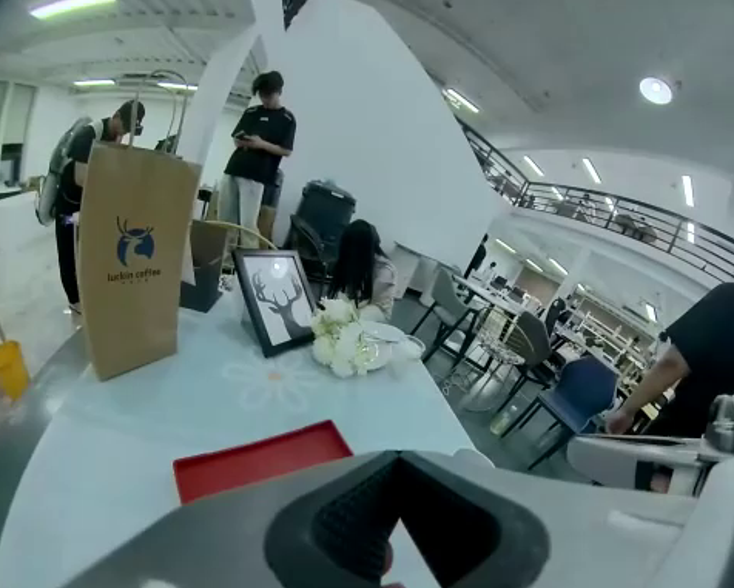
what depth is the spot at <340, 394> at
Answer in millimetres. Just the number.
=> 359
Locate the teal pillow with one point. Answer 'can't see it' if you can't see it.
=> can't see it
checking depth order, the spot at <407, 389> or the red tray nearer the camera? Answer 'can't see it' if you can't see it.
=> red tray
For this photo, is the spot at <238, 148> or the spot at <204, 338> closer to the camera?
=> spot at <204, 338>
